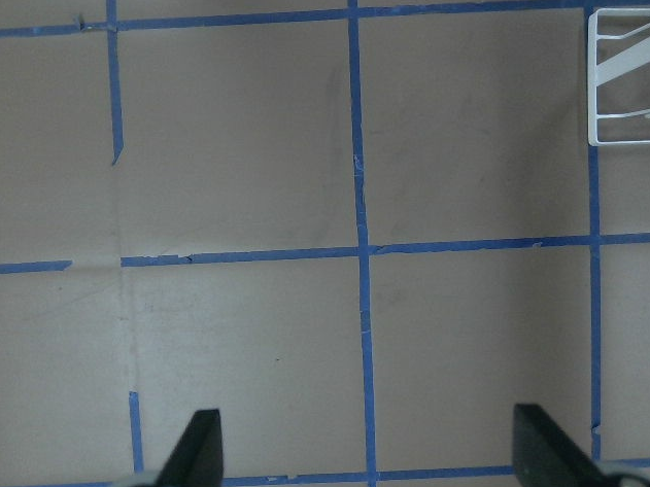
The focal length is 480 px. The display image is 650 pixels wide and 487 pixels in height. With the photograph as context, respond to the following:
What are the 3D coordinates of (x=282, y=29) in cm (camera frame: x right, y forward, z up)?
(-4.2, 48.2, 21.5)

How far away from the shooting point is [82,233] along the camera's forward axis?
1.627ft

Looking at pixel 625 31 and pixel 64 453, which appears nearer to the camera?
pixel 625 31

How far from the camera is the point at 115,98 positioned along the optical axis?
0.488m

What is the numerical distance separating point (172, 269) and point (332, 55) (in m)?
0.272

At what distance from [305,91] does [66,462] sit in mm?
465

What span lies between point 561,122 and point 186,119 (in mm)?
380

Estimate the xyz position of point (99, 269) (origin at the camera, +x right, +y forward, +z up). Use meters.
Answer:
(-0.234, 0.498, -0.027)

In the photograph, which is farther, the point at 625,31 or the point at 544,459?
the point at 625,31

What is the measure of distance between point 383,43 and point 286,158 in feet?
0.493

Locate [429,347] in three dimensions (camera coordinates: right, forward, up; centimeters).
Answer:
(10.8, 49.8, -10.8)

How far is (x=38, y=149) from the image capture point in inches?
19.36

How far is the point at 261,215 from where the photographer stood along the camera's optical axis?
493 millimetres

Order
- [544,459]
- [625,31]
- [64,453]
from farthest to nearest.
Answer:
[64,453] > [625,31] > [544,459]

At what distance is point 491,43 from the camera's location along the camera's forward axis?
48.0 centimetres

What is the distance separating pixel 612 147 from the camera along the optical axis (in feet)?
1.586

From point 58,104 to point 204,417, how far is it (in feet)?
1.518

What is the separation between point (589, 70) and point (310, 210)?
31.1 centimetres

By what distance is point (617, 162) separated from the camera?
0.484 meters

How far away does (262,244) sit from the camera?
0.494 meters

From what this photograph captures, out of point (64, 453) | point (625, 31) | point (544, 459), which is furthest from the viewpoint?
point (64, 453)

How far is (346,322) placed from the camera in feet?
1.632
